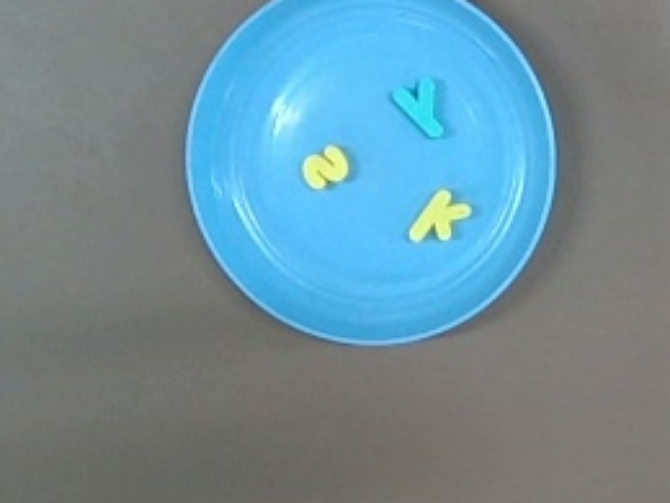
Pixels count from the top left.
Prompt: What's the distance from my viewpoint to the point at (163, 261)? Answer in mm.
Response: 593 millimeters

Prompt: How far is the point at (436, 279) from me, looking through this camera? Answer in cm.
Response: 55.4 centimeters

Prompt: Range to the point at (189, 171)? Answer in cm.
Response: 55.5 centimeters

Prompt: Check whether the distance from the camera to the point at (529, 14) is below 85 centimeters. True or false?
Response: true

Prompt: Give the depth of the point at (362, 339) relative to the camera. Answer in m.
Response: 0.554 meters

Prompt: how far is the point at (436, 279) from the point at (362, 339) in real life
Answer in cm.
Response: 5.2 centimeters

